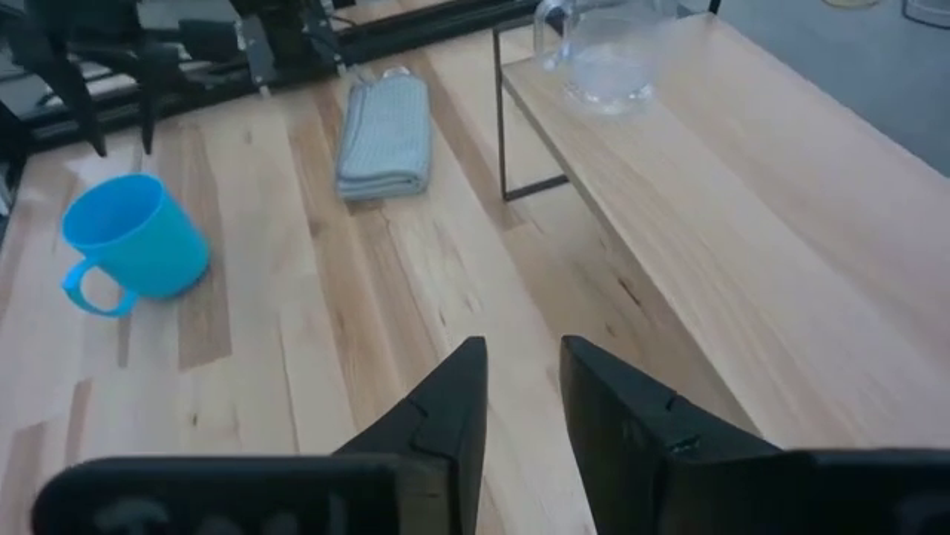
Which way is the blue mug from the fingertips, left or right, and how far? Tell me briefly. 11.5 inches to the left, roughly.
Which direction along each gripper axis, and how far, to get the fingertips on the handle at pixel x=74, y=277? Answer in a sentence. Move 13.1 inches to the left, 3.3 inches down and 10.3 inches forward.
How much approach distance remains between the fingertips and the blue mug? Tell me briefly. Roughly 11.9 inches ahead of the tips.
